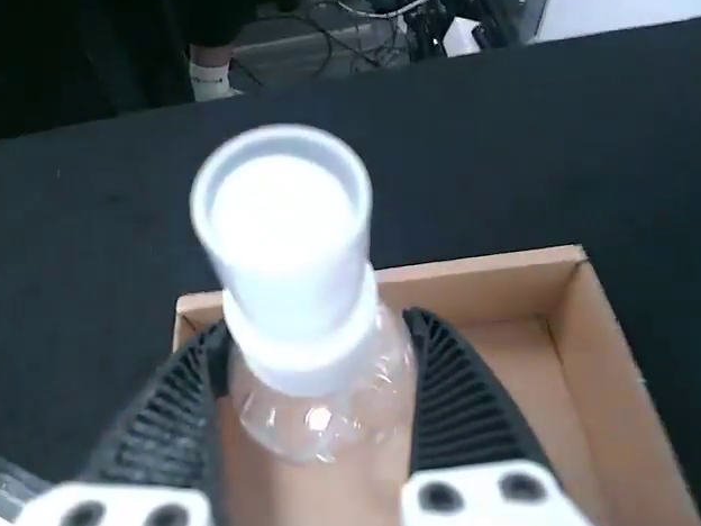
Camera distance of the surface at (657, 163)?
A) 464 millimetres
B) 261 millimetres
B

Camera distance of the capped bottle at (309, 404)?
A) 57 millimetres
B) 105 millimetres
B

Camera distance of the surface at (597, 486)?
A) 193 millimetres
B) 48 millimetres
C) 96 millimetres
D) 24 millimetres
A

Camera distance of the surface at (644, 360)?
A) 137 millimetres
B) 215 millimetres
B

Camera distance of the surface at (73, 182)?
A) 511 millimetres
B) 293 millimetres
B

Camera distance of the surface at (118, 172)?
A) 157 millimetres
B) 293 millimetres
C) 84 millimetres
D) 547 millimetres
B

